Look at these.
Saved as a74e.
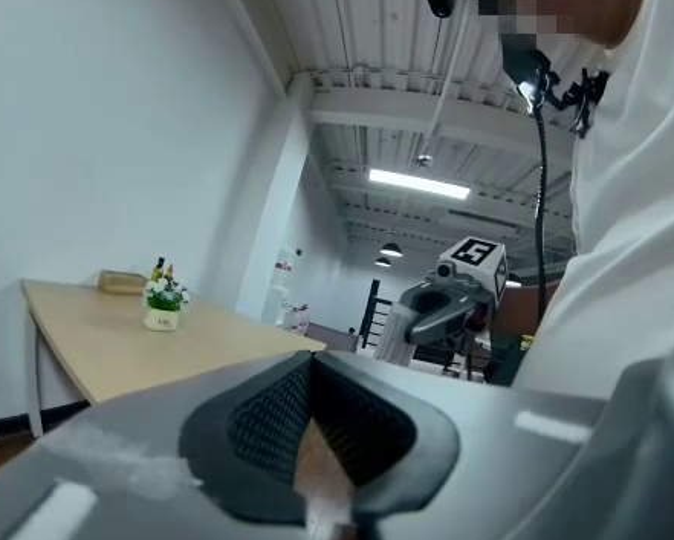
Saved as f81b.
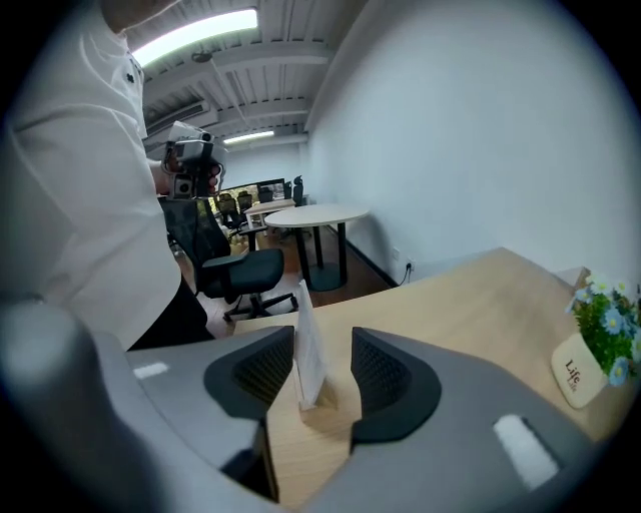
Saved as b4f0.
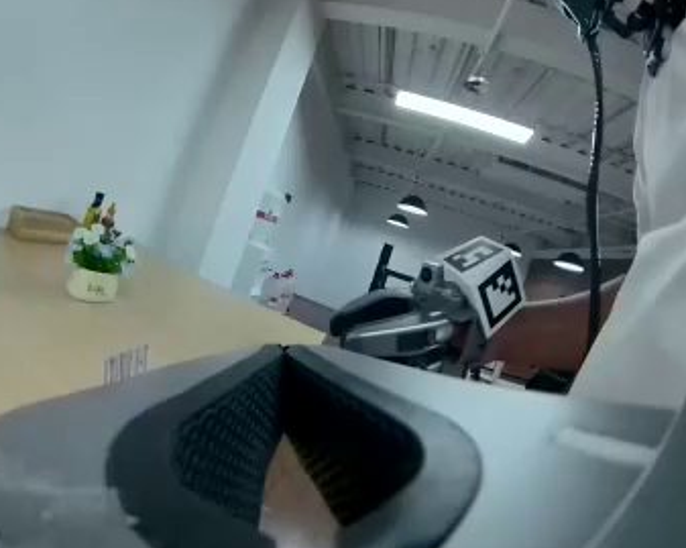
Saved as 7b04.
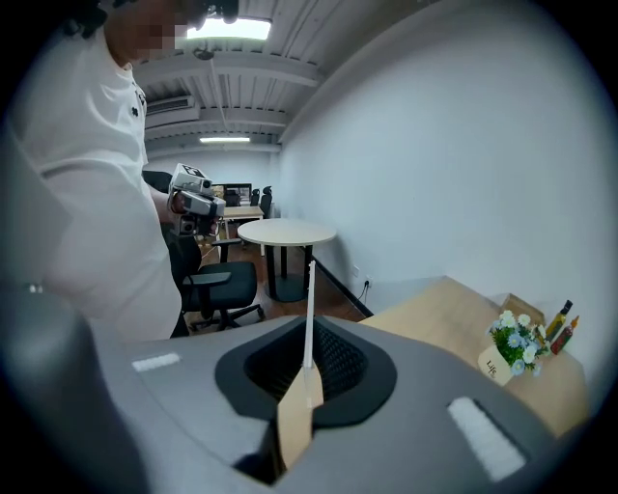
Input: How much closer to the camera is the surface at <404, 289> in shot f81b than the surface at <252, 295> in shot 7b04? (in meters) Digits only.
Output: 0.52
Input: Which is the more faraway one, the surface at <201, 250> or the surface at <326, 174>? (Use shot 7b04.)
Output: surface at <201, 250>
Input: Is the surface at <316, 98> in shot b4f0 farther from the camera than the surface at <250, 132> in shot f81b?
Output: nope
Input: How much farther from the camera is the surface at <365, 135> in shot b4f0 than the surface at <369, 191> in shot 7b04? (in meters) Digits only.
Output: 3.27
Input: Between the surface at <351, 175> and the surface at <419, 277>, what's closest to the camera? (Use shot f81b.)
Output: surface at <419, 277>
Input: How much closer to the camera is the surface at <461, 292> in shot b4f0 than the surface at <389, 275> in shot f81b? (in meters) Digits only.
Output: 1.12
